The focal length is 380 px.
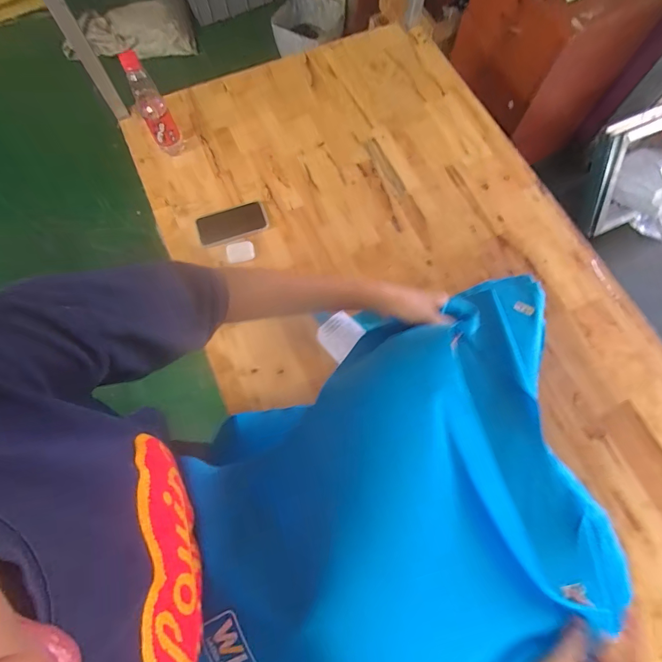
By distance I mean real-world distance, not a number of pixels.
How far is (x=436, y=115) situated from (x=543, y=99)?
2.550 feet

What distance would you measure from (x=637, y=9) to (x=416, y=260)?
4.241 ft

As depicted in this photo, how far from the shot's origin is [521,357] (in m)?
0.664

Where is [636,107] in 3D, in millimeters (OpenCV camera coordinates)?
(1260, -923, 1561)

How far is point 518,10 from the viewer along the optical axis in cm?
128.5

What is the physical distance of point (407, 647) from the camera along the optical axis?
39.2 cm

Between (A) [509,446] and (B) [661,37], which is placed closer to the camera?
(A) [509,446]

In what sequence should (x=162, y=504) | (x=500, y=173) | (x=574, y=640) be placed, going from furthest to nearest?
(x=500, y=173) > (x=574, y=640) > (x=162, y=504)

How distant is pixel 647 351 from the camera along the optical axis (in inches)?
28.49

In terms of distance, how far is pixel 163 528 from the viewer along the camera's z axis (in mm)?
312

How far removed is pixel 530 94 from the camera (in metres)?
1.382

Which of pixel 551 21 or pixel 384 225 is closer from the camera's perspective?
pixel 384 225

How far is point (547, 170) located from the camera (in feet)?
6.657

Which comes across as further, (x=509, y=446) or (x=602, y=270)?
(x=602, y=270)

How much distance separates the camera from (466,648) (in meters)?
0.386

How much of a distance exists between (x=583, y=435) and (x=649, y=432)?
0.118m

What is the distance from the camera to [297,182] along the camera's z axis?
33.24 inches

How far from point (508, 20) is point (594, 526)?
159.7 centimetres

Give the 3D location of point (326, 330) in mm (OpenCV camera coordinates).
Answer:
(-9, -2, 724)

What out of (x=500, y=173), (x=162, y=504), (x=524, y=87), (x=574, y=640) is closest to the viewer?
(x=162, y=504)

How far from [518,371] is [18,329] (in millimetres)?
663

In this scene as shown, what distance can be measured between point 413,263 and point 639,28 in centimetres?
147.2

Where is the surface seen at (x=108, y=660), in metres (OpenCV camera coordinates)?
(-0.134, 0.198, 0.237)
